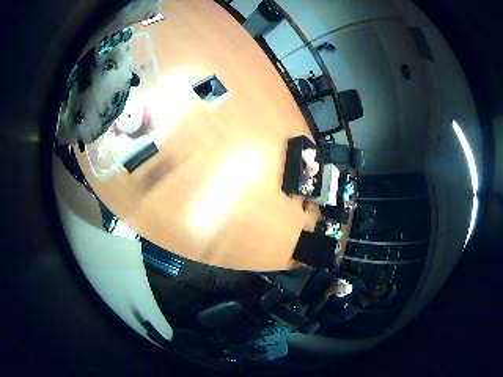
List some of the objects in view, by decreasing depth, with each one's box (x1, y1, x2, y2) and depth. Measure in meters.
black office chair: [297, 71, 333, 104]; 2.247 m
black office chair: [318, 143, 365, 170]; 1.888 m
black office chair: [338, 90, 363, 123]; 0.814 m

